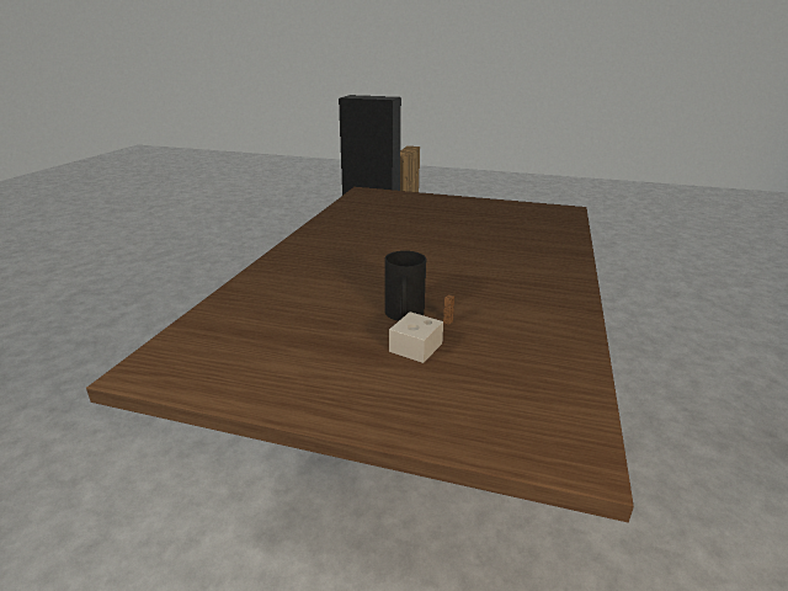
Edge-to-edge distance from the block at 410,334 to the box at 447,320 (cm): 6.0
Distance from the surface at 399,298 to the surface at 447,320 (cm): 9.3
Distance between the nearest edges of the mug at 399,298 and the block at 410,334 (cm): 0.9
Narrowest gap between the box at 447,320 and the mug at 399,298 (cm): 4.3
